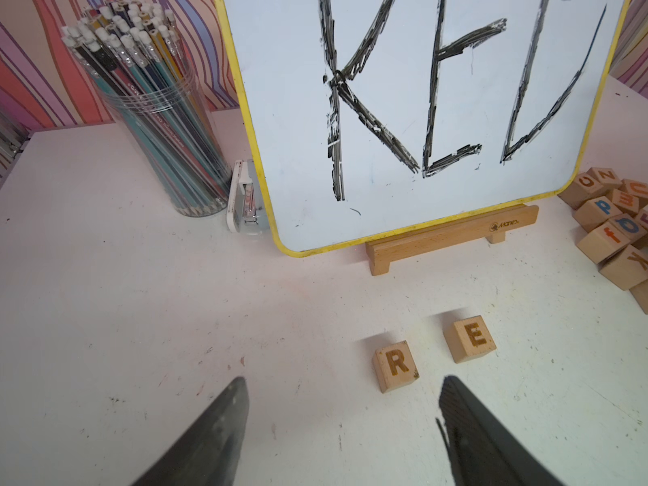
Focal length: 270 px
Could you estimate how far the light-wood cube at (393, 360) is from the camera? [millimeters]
230 millimeters
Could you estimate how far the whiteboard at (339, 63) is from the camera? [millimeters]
197 millimeters
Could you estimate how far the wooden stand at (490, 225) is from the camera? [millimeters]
283 millimeters
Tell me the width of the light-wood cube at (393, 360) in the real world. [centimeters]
3 centimeters
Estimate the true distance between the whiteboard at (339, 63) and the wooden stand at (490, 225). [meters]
0.21 meters
